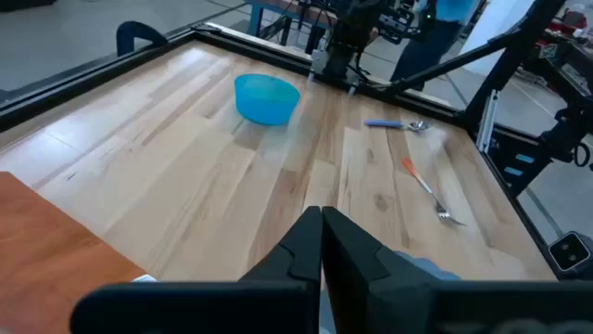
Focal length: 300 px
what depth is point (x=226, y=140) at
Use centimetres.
46 cm.
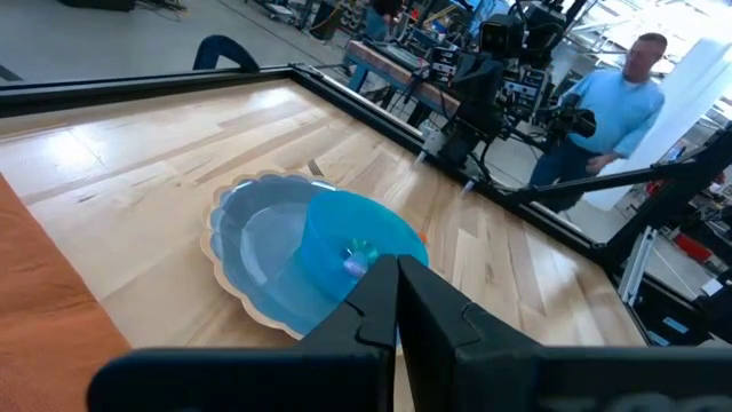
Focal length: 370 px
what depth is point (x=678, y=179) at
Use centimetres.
63 cm.
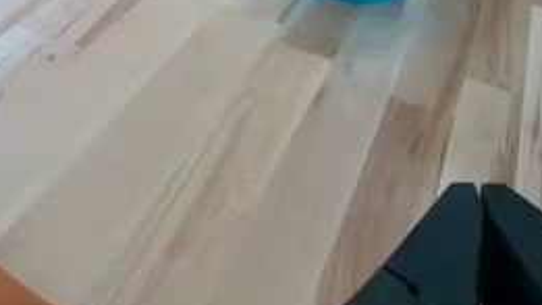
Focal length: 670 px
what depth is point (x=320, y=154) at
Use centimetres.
39 cm.
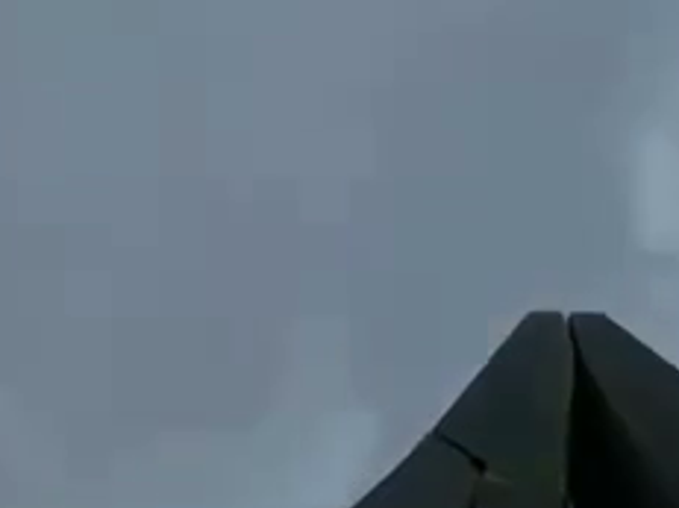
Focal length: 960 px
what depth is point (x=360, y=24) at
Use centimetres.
13 cm.
